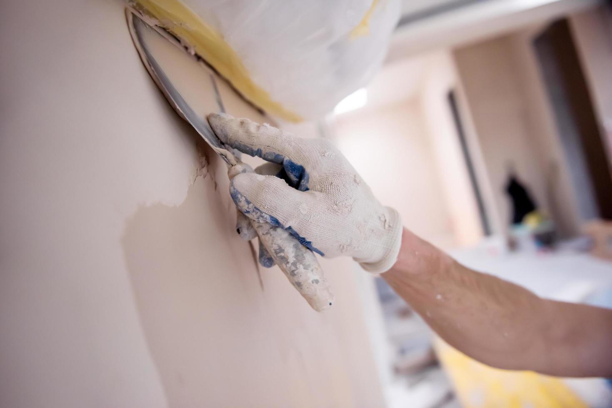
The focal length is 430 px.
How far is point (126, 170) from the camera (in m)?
0.25
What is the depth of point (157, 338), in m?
0.24
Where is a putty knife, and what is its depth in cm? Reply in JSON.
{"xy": [268, 233], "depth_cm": 31.7}
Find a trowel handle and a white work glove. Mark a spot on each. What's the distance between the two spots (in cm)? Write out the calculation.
Trowel handle: pixel (296, 264), depth ≈ 30.8 cm
White work glove: pixel (310, 194), depth ≈ 32.5 cm
Offset in the image plane ≈ 5.2 cm
Depth offset = 32.5 − 30.8 = 1.7 cm
Total distance = √(offset in the image plane² + depth offset²) = √(5.2² + 1.7²) = 5.5 cm
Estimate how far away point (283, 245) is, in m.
0.31
